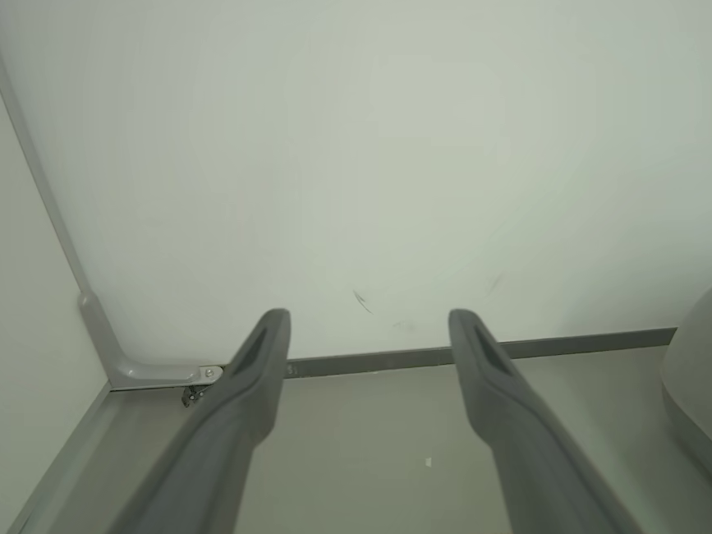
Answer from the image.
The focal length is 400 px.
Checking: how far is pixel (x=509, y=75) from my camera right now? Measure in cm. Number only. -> 58.2
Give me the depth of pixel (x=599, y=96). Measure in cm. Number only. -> 59.7
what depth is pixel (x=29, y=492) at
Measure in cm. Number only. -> 54.1
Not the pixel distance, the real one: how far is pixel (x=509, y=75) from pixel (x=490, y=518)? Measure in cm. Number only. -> 64.4
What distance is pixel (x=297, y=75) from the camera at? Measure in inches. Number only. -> 22.6
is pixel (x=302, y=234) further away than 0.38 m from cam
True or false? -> True
